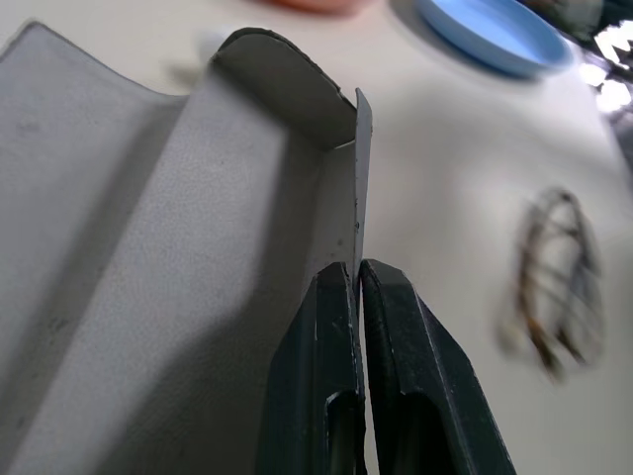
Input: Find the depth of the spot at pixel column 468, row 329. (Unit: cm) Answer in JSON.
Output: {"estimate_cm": 17.0}
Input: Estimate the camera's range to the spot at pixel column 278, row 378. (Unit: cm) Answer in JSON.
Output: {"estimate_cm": 6.2}
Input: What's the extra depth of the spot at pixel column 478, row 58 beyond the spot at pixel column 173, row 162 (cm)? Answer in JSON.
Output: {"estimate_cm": 24.9}
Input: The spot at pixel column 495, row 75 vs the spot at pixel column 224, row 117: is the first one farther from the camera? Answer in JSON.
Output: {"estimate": true}
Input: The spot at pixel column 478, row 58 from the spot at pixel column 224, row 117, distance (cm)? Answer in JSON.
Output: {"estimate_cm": 32.9}
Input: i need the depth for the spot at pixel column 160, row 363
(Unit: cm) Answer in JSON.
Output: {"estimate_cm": 9.3}
